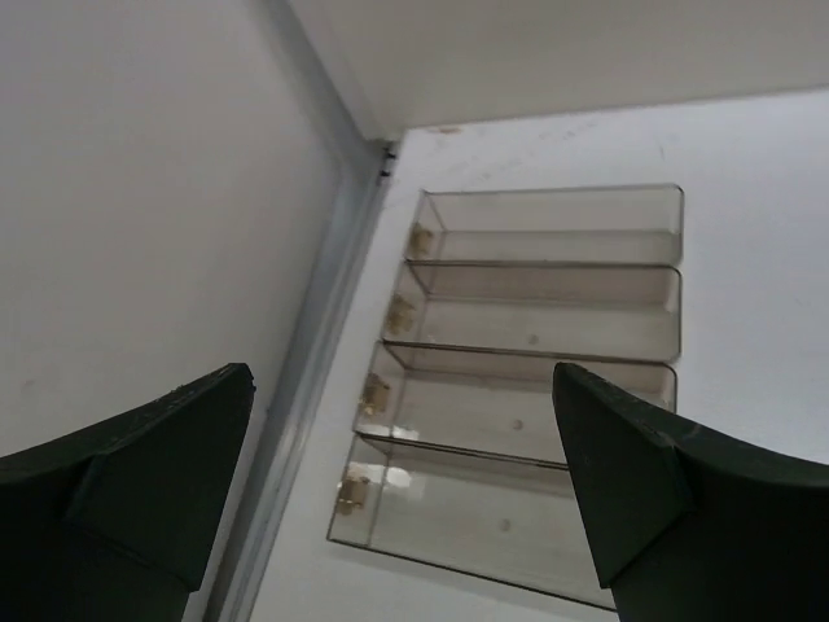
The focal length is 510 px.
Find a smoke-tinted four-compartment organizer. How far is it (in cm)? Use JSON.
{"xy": [516, 284], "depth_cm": 48.0}
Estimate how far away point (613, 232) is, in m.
0.471
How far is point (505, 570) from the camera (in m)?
0.369
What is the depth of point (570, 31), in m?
0.480
